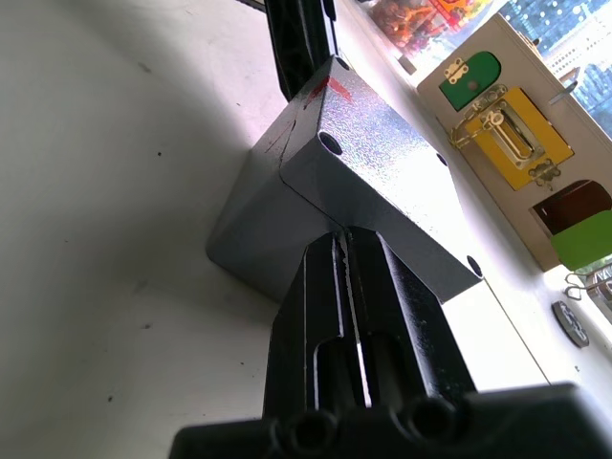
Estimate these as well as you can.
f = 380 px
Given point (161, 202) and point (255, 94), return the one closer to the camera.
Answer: point (161, 202)
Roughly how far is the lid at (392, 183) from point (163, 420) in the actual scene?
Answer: about 3.3 inches
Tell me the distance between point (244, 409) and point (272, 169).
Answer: about 2.6 inches
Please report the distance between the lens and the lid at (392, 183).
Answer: about 4.1 inches
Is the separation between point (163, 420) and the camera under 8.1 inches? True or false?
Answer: true
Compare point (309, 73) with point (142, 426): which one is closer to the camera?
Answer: point (142, 426)
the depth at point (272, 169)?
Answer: about 4.0 inches
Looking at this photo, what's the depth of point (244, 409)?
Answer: about 4.1 inches
